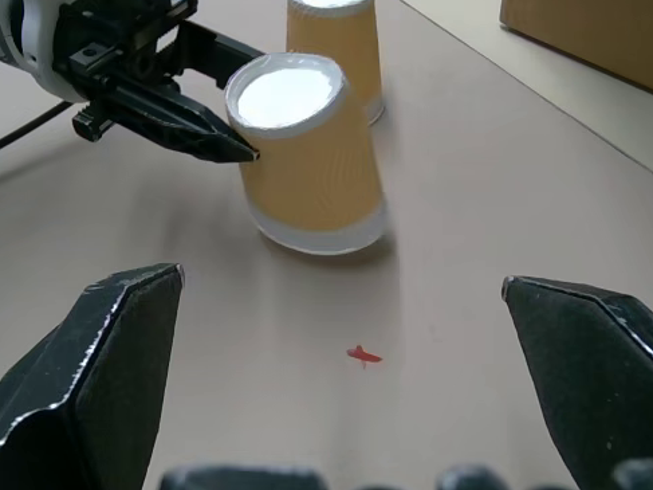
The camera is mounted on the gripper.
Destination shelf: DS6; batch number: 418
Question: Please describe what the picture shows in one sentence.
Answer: A black robotic gripper is at a brown and white cup-like object, with a similar object behind it on a pale surface, while the dark jaws of another gripper appear in the foreground.

Question: Do you think point (166, 219) or point (156, 27) is closer to the camera?
Answer: Point (156, 27).

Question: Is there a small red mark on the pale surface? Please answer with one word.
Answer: Yes

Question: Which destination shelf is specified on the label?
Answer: The specified destination shelf is DS6.

Question: Please tell me whether point (309, 402) or point (114, 359) is farther from the camera.
Answer: Point (309, 402).

Question: Point (574, 239) farther than the point seen at (307, 157) by? In metres, please. Round it.
Answer: 0.06 m.

Question: Measure how far point (574, 239) and the point seen at (307, 157) are from each other. In metres, please. Round it.
Answer: 0.16 m.

